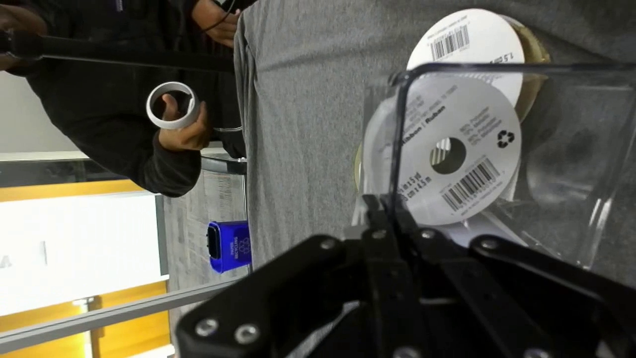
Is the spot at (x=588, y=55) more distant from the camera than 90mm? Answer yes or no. yes
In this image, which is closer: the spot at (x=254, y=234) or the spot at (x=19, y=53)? the spot at (x=19, y=53)
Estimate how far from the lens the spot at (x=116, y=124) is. roughly 956mm
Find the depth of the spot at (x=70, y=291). roughly 4013mm
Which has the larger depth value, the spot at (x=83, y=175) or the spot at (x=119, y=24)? the spot at (x=83, y=175)
